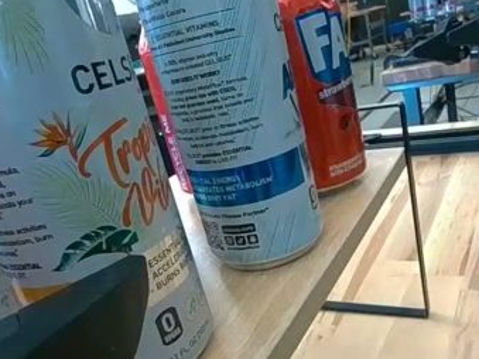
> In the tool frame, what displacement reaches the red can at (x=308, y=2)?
right by 0.7 cm; up by 7.1 cm; forward by 16.5 cm
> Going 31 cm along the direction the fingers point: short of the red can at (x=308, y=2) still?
no
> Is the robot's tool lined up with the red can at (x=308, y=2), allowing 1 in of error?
no
